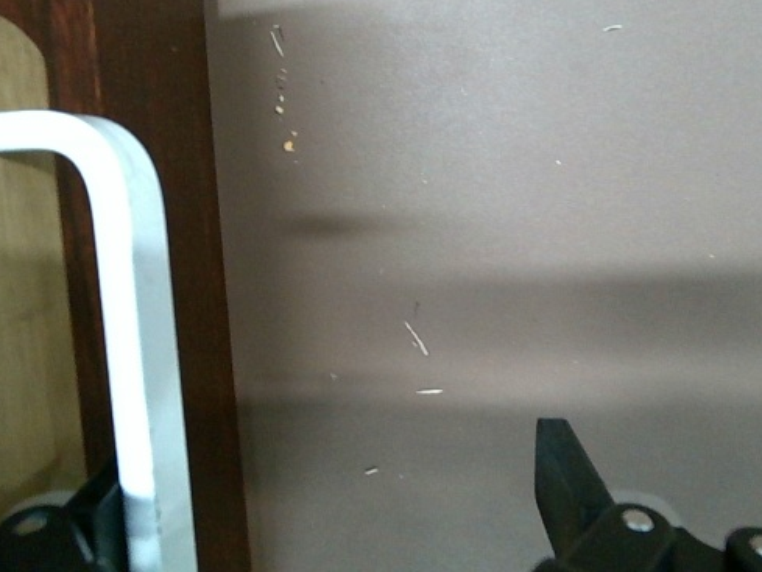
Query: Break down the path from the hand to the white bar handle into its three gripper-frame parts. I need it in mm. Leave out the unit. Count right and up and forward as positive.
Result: [-42, 74, -46]
